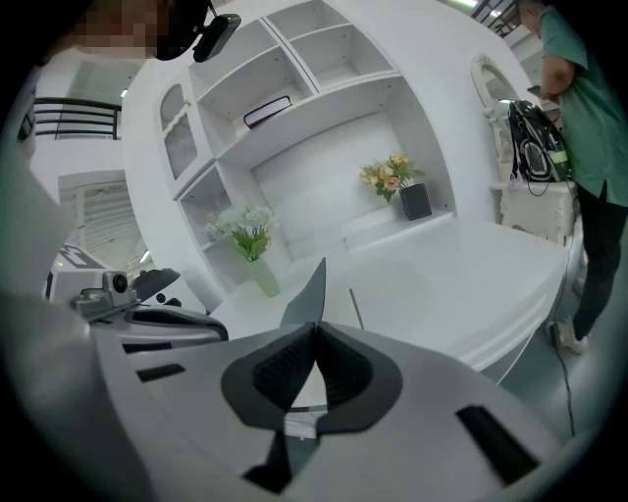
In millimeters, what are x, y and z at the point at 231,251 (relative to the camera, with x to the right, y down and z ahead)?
(-460, 3, 726)

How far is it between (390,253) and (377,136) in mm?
551

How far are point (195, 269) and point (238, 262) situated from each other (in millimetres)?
504

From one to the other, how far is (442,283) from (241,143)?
0.678 metres

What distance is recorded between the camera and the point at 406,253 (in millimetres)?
357

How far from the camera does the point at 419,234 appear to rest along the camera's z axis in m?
0.415

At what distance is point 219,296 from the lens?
3.158ft

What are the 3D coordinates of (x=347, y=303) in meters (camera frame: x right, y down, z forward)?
(0.061, 0.105, 0.283)

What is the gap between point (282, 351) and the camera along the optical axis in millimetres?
67

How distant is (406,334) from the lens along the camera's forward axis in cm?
16.9

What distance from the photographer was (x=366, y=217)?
0.656 meters

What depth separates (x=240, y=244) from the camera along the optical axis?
37.8 centimetres

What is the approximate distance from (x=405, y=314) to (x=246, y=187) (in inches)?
26.77

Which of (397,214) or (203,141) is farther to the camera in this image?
(397,214)

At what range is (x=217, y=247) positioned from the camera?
64.1 cm

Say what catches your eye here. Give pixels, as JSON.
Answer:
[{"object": "cover", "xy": [306, 293]}]

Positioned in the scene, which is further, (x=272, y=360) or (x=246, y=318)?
(x=246, y=318)

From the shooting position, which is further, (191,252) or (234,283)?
(191,252)
